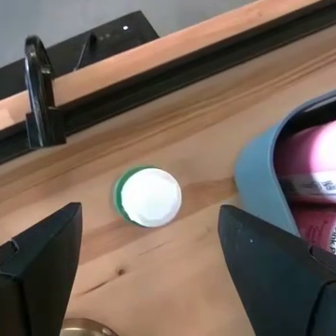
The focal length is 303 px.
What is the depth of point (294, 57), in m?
0.251
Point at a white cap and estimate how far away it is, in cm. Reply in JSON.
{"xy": [147, 195], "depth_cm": 13.4}
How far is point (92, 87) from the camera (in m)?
0.222
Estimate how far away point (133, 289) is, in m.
0.231
